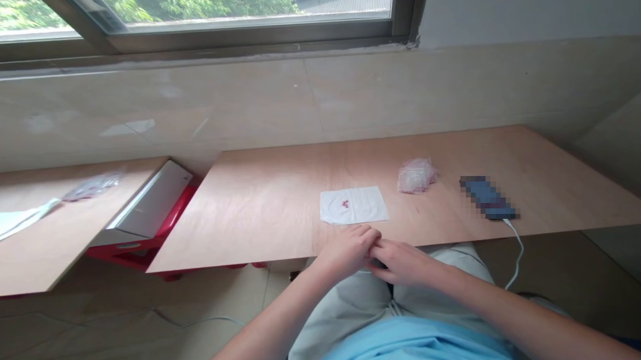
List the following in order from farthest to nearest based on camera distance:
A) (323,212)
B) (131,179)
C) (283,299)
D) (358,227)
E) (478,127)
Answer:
(131,179) > (478,127) > (323,212) > (358,227) > (283,299)

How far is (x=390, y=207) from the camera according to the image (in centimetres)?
51.9

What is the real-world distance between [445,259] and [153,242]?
0.92 m

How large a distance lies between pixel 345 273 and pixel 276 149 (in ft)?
1.98

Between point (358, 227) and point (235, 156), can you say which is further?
point (235, 156)

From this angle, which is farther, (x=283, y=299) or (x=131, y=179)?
(x=131, y=179)

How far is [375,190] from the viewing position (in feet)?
1.86

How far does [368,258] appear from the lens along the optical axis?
38.2cm

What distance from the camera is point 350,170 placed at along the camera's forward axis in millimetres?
646

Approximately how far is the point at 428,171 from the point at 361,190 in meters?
0.21

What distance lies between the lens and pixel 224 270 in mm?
1131

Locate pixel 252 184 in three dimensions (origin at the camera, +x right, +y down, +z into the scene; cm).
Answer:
(-20.5, 1.5, 67.7)

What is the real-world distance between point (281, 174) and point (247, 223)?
0.22m

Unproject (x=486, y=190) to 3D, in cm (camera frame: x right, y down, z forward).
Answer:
(45.4, 4.0, 48.0)

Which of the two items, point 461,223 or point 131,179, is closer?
point 461,223

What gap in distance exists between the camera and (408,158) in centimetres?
62.0

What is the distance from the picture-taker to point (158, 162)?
86.9cm

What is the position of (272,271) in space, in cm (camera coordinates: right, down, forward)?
(-21.4, 58.4, 107.9)

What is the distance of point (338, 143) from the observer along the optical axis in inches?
29.57

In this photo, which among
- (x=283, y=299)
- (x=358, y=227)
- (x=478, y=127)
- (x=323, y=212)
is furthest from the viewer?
(x=478, y=127)

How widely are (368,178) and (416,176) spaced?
5.71 inches

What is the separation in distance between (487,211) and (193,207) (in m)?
0.80

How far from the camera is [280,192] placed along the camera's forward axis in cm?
63.4
